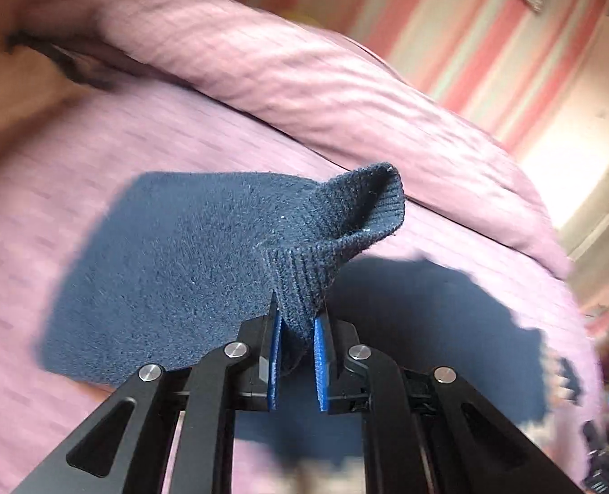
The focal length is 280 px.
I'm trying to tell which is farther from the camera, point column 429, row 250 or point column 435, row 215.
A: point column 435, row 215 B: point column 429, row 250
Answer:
A
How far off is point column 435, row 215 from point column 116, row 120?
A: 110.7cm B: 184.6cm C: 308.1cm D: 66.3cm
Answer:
D
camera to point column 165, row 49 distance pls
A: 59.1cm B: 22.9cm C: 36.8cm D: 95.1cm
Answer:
C
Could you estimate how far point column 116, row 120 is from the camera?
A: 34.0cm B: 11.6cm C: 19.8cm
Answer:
A
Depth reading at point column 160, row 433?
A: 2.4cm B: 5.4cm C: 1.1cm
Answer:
B
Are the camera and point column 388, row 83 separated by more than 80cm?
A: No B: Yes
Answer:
A
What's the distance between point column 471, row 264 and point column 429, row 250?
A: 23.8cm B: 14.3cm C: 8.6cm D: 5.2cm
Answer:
B
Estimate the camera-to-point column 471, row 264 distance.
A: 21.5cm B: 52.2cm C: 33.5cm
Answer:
B
